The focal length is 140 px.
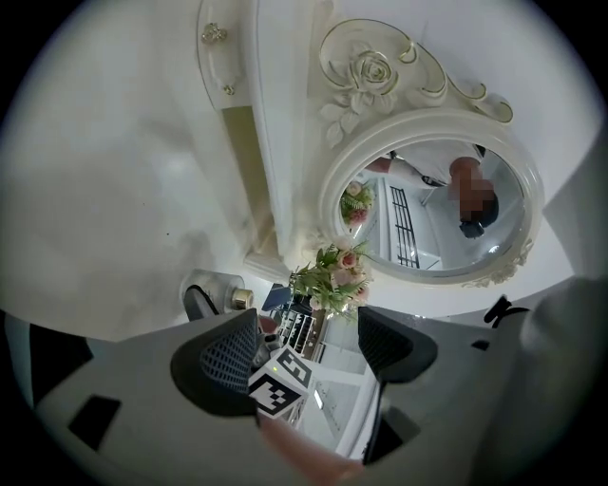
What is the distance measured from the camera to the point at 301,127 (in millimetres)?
202

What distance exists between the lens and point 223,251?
0.261 m

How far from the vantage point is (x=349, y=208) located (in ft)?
1.407

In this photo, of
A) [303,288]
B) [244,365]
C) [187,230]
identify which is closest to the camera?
[244,365]

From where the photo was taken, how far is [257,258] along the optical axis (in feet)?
1.117

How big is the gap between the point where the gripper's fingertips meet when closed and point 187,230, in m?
0.194

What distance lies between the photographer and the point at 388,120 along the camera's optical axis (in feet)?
0.506

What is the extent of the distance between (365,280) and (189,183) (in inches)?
13.05

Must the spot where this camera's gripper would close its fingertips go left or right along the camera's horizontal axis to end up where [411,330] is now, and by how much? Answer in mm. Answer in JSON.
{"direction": "right", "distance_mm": 38}

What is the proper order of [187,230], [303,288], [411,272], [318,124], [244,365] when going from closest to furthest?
[244,365]
[187,230]
[318,124]
[303,288]
[411,272]

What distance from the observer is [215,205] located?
204 mm

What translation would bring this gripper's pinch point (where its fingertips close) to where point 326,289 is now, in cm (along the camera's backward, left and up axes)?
(-17.1, -3.5, -4.7)

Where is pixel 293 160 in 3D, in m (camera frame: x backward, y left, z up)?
(-0.232, 0.021, 0.141)

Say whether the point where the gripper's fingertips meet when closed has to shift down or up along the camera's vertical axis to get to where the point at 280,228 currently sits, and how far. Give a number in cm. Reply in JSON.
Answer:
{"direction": "up", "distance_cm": 7.9}

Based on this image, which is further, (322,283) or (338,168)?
(322,283)

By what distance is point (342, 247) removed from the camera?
0.270 metres

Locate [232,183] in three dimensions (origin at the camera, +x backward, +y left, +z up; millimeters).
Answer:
(-223, 126, 99)

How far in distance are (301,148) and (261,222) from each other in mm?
212

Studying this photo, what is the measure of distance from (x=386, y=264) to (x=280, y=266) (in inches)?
14.76

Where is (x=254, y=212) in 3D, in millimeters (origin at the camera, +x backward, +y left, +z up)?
(-320, 119, 67)

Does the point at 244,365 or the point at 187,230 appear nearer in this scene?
the point at 244,365

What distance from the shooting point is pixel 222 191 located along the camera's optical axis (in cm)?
20.9

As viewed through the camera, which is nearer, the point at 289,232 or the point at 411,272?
the point at 289,232

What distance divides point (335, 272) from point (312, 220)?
167 mm

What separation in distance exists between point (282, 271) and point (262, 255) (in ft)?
0.217

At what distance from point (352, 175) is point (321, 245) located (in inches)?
9.49

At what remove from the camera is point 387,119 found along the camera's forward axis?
155mm
